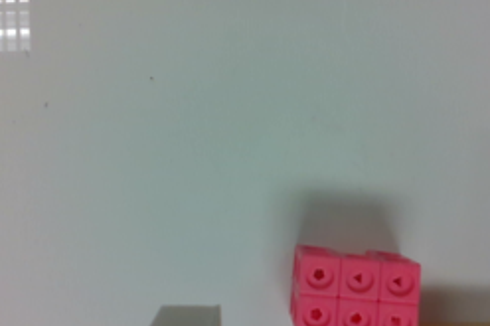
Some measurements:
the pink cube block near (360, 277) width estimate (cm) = 1.9
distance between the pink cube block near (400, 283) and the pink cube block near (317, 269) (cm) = 4.1
